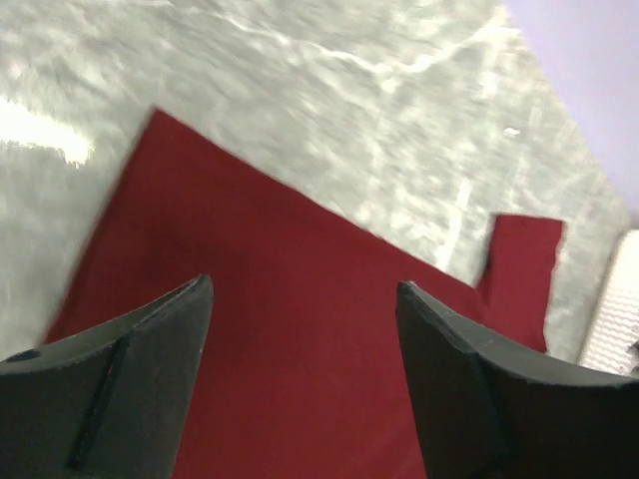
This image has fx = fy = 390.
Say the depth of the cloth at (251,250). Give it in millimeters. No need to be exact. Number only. 262
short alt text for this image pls Gripper above dark red fabric on a marbled surface
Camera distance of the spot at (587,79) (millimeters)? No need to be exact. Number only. 435
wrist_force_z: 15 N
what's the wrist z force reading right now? The wrist z force reads 15 N.
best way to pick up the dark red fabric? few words pinch an edge, lift gently
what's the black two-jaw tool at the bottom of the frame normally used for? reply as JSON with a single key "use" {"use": "grasping and holding objects"}
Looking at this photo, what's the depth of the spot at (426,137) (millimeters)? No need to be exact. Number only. 350
